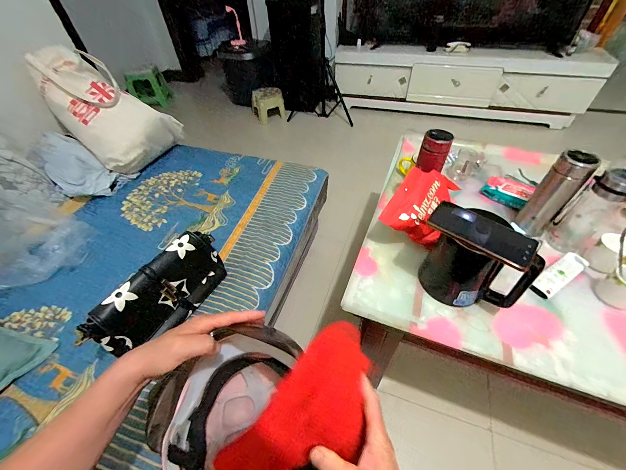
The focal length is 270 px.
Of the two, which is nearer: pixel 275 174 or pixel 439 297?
pixel 439 297

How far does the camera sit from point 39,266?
737 mm

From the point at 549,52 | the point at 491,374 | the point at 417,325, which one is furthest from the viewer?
the point at 549,52

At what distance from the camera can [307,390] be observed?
304 mm

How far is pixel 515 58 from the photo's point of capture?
6.309 ft

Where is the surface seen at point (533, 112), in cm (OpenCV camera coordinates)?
(161.1, -89.7, 198.0)

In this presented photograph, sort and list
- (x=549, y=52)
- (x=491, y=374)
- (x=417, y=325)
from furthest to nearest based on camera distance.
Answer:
(x=549, y=52) > (x=491, y=374) > (x=417, y=325)

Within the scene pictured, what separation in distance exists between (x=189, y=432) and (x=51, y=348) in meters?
0.46

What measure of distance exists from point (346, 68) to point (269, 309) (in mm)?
2069

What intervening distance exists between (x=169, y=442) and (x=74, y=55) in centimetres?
116.8

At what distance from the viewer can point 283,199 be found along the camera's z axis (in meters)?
0.92

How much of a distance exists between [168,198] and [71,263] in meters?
0.32

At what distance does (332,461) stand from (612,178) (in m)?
0.71

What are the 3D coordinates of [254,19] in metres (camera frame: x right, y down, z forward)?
(-0.489, -1.791, 2.254)

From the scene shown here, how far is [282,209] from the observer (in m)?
0.88

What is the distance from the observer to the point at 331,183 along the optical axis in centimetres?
248.7

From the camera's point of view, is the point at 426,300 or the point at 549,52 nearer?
the point at 426,300

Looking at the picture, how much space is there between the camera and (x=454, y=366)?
91.0cm

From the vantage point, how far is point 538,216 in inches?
25.87

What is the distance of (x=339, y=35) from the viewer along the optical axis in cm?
208.7

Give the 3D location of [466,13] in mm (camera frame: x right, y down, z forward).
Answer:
(1093, -1578, 1933)

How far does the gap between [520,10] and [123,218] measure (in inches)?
104.26

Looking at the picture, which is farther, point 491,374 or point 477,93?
point 477,93
